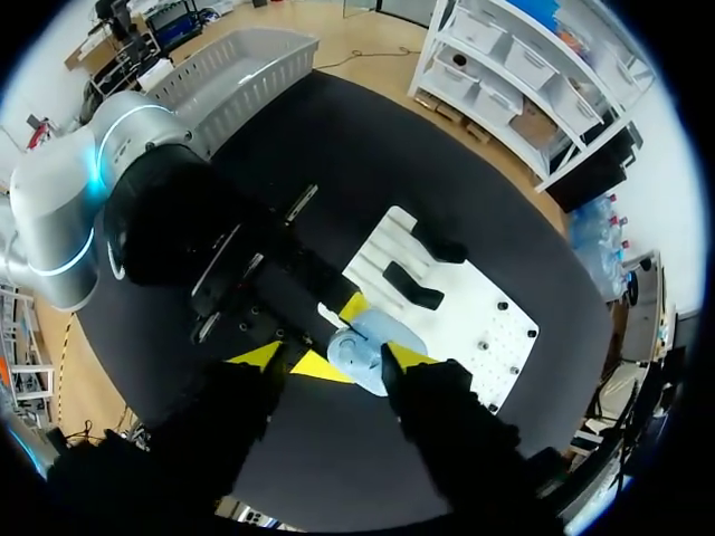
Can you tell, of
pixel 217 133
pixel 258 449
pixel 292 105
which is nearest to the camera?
pixel 258 449

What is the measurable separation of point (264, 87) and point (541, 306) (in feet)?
1.825

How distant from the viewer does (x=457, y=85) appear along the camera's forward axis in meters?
1.029

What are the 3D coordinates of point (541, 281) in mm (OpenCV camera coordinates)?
(319, 34, 281)

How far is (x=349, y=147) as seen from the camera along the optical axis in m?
0.303

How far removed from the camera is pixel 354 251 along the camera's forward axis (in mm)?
272

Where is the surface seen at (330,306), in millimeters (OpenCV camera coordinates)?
(-7, 26, 130)

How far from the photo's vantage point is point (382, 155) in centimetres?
30.3

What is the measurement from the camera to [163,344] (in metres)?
0.230

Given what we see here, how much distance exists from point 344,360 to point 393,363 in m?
0.039

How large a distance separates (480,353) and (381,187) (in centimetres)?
25.2

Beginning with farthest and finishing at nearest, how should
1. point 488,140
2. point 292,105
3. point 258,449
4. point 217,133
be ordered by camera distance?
point 488,140 → point 292,105 → point 217,133 → point 258,449

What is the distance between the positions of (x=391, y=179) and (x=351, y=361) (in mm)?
246

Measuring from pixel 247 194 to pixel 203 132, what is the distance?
0.375 feet

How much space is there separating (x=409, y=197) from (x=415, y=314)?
14.8 centimetres

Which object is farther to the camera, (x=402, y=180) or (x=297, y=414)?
(x=402, y=180)

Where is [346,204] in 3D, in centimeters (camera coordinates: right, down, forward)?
(0.4, -6.8, 28.4)

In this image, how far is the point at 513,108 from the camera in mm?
893

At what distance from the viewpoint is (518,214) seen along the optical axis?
0.302 meters

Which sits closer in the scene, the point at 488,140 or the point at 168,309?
the point at 168,309

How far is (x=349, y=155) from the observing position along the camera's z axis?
300mm

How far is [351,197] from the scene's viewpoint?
0.940ft

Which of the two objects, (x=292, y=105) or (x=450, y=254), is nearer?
(x=450, y=254)
